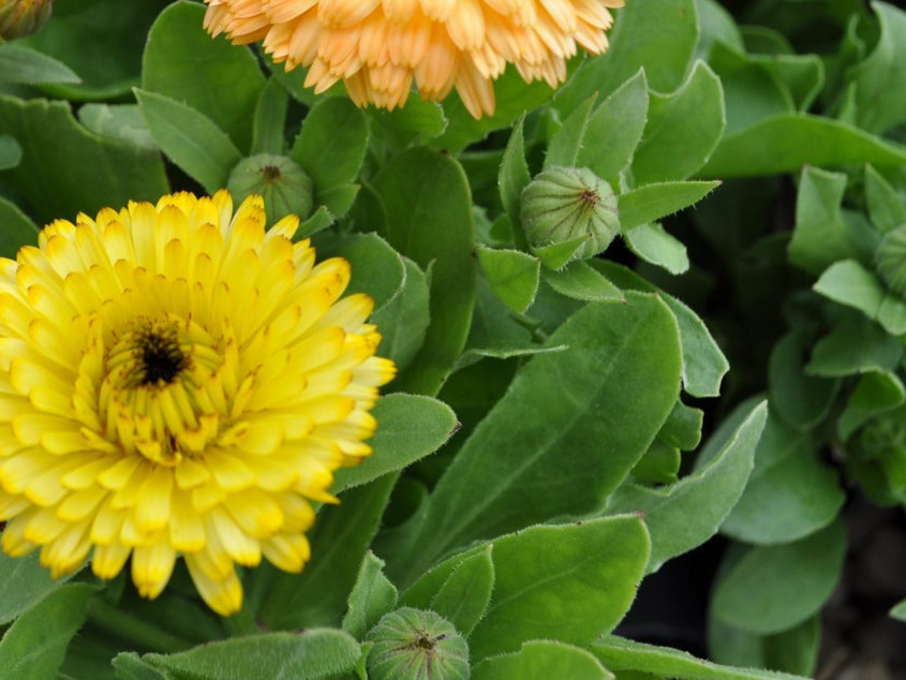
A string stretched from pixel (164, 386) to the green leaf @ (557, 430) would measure 8 cm.
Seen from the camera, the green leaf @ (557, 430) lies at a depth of 32 cm.
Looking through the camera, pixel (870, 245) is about 36 cm away.
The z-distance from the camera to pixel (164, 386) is 27 cm.
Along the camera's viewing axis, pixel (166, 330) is 28 cm out.
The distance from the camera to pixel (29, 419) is 27 cm.
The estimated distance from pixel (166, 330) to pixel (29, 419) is 2 cm.
